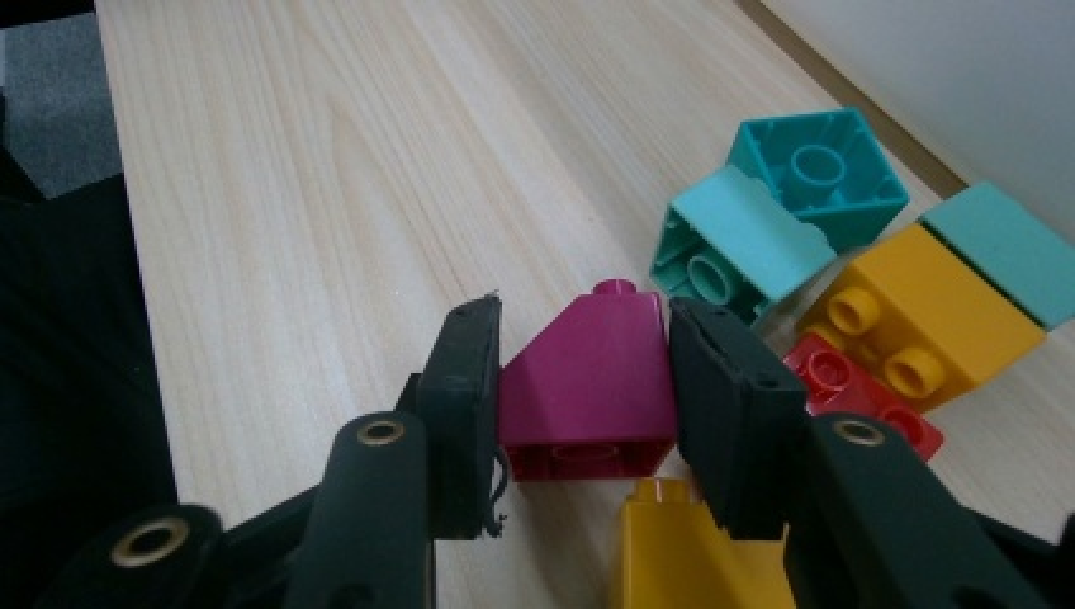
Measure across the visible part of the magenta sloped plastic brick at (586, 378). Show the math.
True span ≈ 3.4 cm
Opposite edges: (584, 296), (590, 478)
Span in the image = sqrt((590 - 584)^2 + (478 - 296)^2) = 182 px
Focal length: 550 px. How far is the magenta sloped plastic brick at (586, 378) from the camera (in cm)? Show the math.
Distance = focal length * true span / span in the image = 550 * 3.4 / 182 = 10.3 cm
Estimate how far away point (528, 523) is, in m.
0.118
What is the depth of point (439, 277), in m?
0.149
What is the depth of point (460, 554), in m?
0.116
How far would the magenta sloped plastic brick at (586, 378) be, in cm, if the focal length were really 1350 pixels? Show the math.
Distance = focal length * true span / span in the image = 1350 * 3.4 / 182 = 25.2 cm
